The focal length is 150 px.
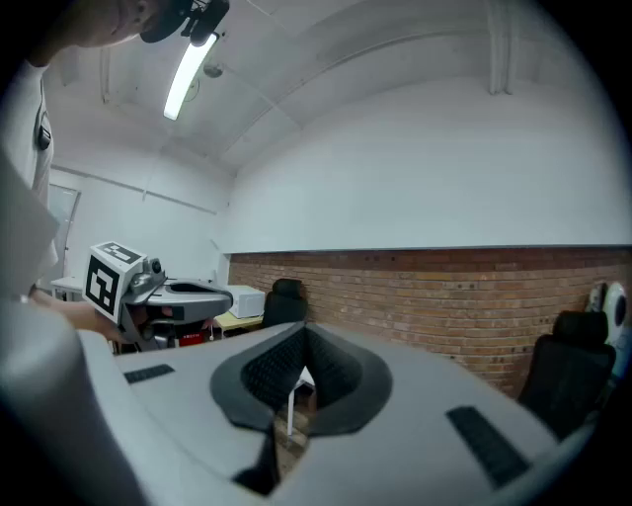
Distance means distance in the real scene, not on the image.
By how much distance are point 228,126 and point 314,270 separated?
7.866 feet

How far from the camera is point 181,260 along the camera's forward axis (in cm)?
189.5

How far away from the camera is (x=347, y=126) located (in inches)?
46.38

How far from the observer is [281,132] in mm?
1726

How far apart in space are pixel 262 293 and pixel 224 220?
1.794 meters

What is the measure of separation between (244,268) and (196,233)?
3.486 ft

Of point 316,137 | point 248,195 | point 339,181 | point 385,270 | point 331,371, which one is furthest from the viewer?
point 248,195

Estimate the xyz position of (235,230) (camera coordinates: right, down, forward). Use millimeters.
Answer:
(-1206, -330, 2151)

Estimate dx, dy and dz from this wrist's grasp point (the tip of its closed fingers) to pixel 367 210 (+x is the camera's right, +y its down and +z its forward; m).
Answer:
(0.386, -0.346, 0.880)

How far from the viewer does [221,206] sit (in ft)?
8.016

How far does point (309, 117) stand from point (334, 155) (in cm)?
82.7

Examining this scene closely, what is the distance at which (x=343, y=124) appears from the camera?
1.211 metres

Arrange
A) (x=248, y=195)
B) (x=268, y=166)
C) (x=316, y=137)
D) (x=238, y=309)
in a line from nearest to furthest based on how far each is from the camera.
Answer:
(x=238, y=309) < (x=316, y=137) < (x=268, y=166) < (x=248, y=195)

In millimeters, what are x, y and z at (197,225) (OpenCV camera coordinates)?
(-1937, -437, 2103)

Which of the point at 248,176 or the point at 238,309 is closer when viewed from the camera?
the point at 238,309

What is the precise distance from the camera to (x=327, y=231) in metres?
1.163

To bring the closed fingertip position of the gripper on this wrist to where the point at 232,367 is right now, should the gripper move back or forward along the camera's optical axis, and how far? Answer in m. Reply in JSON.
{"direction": "back", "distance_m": 0.054}

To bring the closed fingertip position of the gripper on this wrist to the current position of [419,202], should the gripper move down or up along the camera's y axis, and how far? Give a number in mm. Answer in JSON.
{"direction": "up", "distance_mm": 363}

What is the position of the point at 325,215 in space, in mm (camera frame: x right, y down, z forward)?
(97, -294, 1193)

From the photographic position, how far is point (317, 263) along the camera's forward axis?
1.349 metres

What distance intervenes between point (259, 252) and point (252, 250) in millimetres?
122

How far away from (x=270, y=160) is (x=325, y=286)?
1.856m

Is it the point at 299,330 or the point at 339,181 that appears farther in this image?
the point at 339,181

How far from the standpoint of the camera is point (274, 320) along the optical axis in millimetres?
1305

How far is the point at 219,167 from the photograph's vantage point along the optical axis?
2344 millimetres

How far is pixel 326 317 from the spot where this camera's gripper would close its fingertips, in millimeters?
1214
